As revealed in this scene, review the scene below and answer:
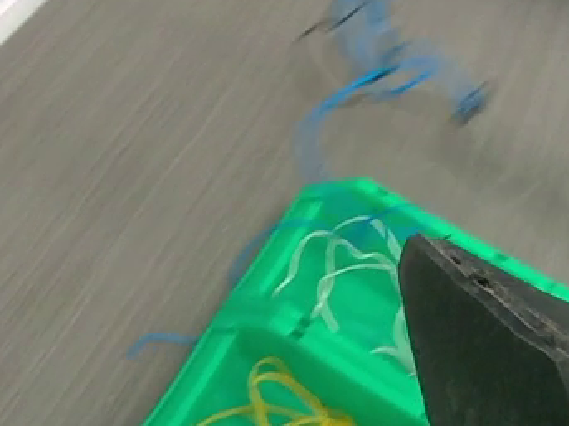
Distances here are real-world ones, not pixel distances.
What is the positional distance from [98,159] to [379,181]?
0.23m

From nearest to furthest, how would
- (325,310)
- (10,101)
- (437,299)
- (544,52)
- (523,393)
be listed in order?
(523,393) < (437,299) < (325,310) < (10,101) < (544,52)

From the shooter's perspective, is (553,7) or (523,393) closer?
(523,393)

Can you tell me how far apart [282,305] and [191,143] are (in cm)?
19.9

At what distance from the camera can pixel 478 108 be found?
0.66 metres

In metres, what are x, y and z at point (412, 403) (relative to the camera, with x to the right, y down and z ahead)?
(0.074, 0.111, 0.438)

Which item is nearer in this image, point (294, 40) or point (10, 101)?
point (10, 101)

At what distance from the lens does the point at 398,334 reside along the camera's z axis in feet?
1.70

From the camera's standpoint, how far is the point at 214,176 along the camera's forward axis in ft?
1.93

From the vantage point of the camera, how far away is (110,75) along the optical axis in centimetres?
62.3

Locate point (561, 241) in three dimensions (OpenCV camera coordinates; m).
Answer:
(0.221, 0.022, 0.602)

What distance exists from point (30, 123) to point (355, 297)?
0.30m

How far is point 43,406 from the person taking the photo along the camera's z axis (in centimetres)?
48.2

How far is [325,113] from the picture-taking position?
0.63m

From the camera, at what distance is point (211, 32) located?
2.173 ft

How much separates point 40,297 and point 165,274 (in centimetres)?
9.3

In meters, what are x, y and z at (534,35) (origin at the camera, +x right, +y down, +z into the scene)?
(0.243, -0.175, 0.714)

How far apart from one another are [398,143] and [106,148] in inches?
9.83

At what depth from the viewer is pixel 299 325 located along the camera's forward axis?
1.485 feet

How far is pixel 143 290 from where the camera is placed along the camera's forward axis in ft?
1.75

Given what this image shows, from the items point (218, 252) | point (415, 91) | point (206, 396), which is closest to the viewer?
point (206, 396)

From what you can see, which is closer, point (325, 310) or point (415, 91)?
point (325, 310)

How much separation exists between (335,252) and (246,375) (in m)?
0.12
